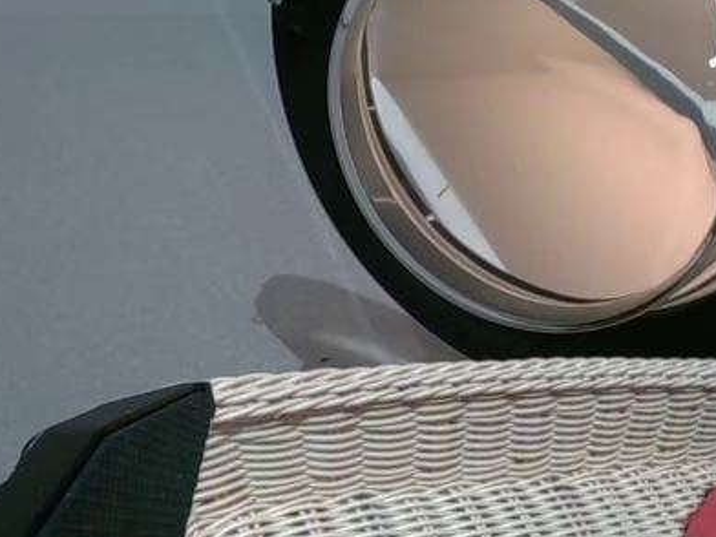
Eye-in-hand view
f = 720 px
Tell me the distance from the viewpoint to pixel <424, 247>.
Pixel <424, 247> sits about 0.474 m away.

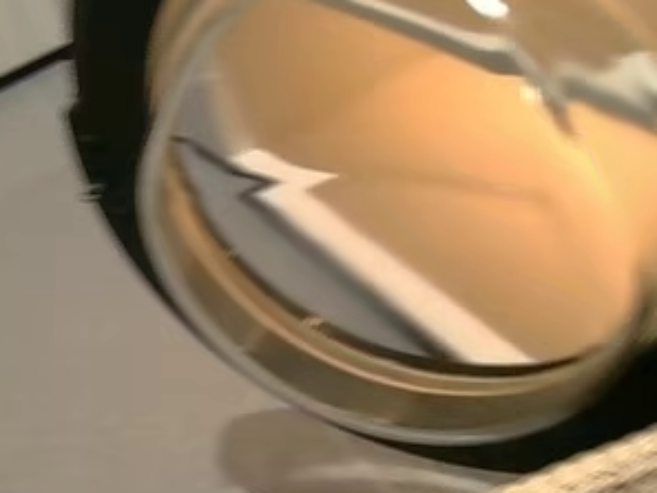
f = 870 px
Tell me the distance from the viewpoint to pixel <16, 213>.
Pixel <16, 213> sits about 1.343 m away.

